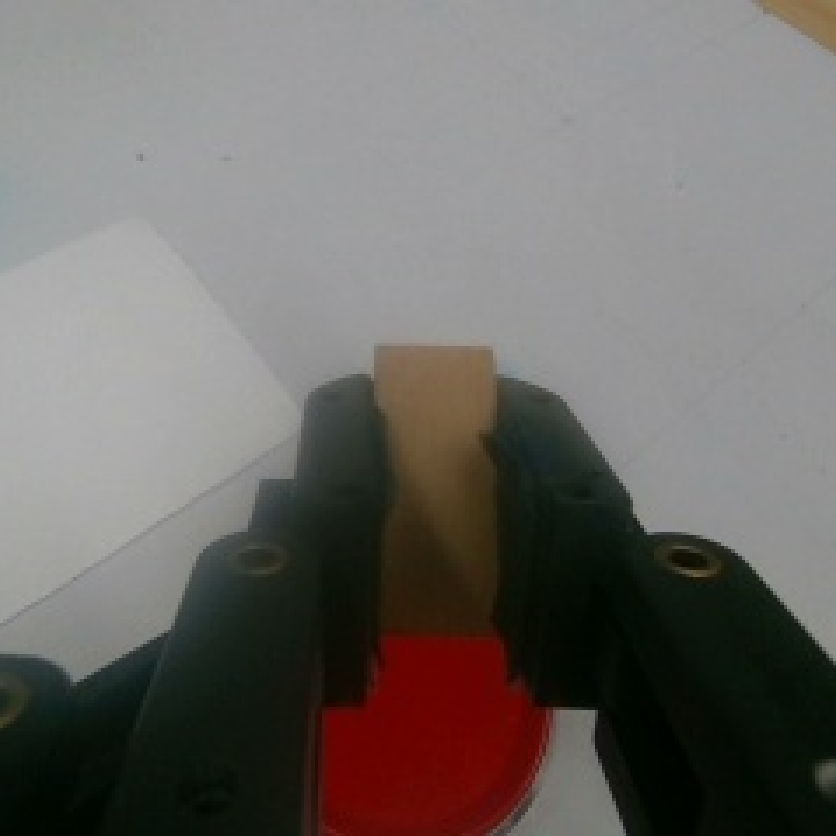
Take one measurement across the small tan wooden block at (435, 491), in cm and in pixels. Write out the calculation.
Physical size ≈ 4.0 cm
Edges: (435, 348), (435, 631)
Size in pixels = 631 − 348 = 283 px
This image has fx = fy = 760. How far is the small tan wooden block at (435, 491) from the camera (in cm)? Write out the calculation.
Depth = focal length × physical size / size in pixels = 760 × 4.0 / 283 = 10.7 cm
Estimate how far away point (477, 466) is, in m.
0.10
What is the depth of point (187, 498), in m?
0.21
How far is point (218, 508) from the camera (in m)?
0.21
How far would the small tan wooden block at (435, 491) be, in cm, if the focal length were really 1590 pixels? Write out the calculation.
Depth = focal length × physical size / size in pixels = 1590 × 4.0 / 283 = 22.5 cm
